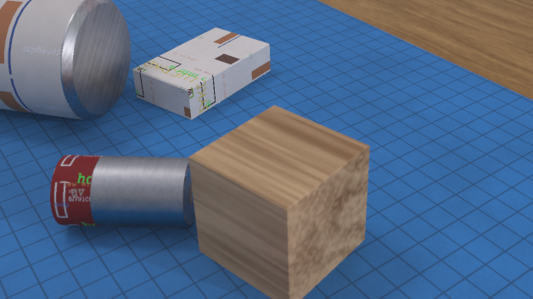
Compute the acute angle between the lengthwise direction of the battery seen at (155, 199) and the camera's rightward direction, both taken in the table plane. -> 5 degrees.
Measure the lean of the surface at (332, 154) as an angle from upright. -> 90 degrees.
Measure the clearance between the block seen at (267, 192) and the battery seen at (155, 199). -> 8 millimeters.
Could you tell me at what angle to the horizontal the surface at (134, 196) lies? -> 59 degrees.
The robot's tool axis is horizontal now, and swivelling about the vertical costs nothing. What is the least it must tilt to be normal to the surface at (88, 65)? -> 0 degrees.
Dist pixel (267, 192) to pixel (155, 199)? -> 68 millimeters.
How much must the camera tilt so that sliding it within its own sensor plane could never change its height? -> 55 degrees.
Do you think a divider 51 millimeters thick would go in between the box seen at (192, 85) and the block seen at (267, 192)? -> Yes.
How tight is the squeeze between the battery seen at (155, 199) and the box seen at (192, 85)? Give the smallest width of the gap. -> 72 millimeters.
